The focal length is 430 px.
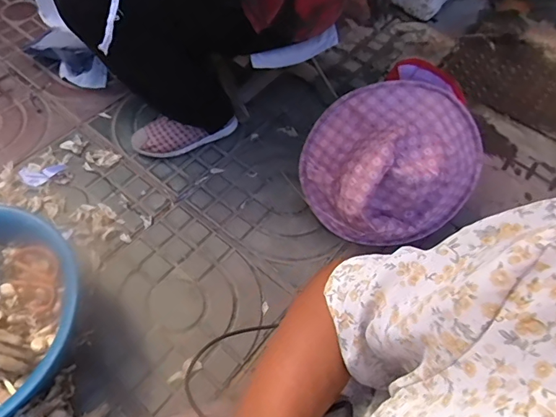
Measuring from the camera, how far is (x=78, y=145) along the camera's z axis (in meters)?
0.869

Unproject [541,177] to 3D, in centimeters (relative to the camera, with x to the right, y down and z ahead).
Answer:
(52.4, -6.1, 89.5)

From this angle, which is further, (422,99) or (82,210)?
(82,210)

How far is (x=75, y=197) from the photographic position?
0.797 metres

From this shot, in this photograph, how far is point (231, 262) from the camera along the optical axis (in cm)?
76.2

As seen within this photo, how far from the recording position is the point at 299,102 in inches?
38.75

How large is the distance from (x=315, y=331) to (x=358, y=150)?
0.393 meters

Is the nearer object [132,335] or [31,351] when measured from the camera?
[31,351]

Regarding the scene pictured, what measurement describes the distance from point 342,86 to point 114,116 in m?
0.528

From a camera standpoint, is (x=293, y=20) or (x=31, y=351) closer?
(x=31, y=351)

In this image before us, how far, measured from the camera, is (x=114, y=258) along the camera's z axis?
736 mm

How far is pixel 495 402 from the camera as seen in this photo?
19.1 cm

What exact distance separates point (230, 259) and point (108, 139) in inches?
15.22

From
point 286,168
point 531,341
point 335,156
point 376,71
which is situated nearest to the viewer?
point 531,341

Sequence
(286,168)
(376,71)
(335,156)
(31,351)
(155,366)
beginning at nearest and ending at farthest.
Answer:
(31,351) → (155,366) → (335,156) → (286,168) → (376,71)

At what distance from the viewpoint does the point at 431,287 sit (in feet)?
0.827

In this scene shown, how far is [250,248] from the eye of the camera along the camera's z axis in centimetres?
78.2

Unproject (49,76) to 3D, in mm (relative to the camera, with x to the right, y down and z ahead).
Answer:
(-537, -310, 967)

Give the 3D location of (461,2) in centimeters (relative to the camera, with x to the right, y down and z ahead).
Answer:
(48.3, -54.7, 117.0)

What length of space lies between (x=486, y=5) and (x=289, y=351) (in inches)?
46.87

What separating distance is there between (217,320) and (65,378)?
0.243 m

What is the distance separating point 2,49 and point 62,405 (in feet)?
2.868

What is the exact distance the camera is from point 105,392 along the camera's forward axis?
0.630 m
